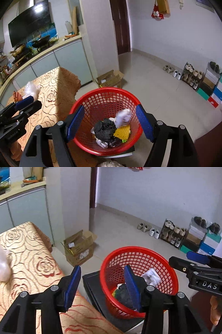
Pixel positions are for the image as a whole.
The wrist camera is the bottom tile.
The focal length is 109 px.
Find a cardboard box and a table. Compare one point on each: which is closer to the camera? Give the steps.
Cardboard box: at (78, 247), depth ≈ 94.7 cm
Table: at (31, 251), depth ≈ 25.6 cm
Comparison: 25.6 < 94.7
Closer: table
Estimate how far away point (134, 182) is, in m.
1.621
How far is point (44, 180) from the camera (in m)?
0.772
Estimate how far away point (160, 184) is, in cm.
135.0
